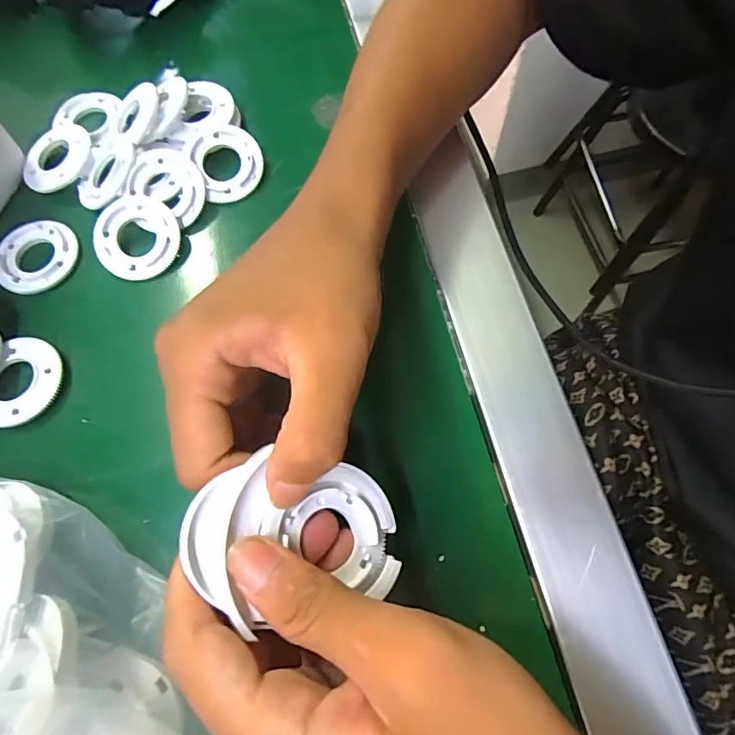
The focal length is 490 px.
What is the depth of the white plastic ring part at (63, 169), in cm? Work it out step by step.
Edges: (58, 126), (58, 191)
Real span ≈ 3.6 cm
Span in pixels = 191 − 126 = 65 px
Depth = focal length × real span ÷ span in pixels = 490 × 3.6 ÷ 65 = 27.1 cm
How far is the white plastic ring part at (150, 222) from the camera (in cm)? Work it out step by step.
Edges: (92, 238), (181, 238)
Real span ≈ 4.6 cm
Span in pixels = 181 − 92 = 89 px
Depth = focal length × real span ÷ span in pixels = 490 × 4.6 ÷ 89 = 25.3 cm
